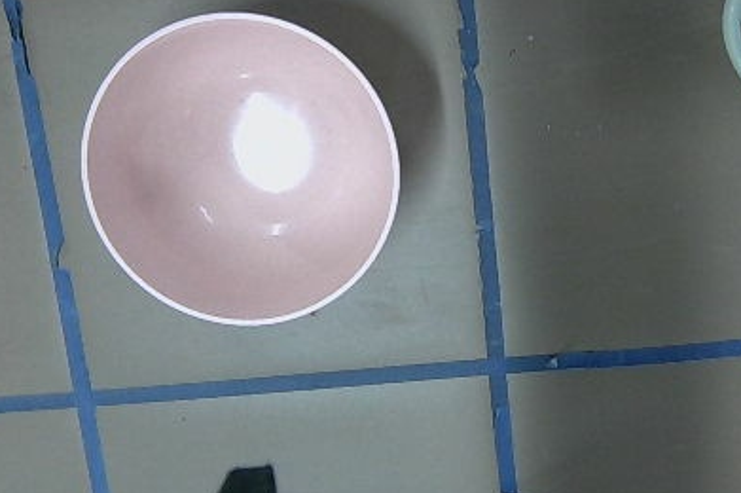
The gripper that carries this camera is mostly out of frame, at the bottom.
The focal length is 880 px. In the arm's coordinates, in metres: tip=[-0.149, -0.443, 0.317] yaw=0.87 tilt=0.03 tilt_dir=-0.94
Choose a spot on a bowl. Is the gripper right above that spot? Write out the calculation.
Bowl: pixel (243, 171)
Spot straight below the gripper: (497, 192)
Offset right in the picture ≈ -0.138 m
Offset up in the picture ≈ 0.015 m
Picture right, in the arm's axes = (cos(yaw), sin(yaw)) = (cos(0.87), sin(0.87)) = (0.645, 0.764)
Picture up, in the arm's axes = (-sin(yaw), cos(yaw)) = (-0.764, 0.645)
Move = offset right × picture right + offset up × picture up = -0.138 × (0.645, 0.764) + 0.015 × (-0.764, 0.645) = (-0.100, -0.096) m
New position = tip + move = (-0.149, -0.443) + (-0.100, -0.096) = (-0.249, -0.539) m
Distance to move = √((-0.100)² + (-0.096)²) = 0.139 m
Lined up (within 0.02 m)? 0.139 ≥ 0.02, so no
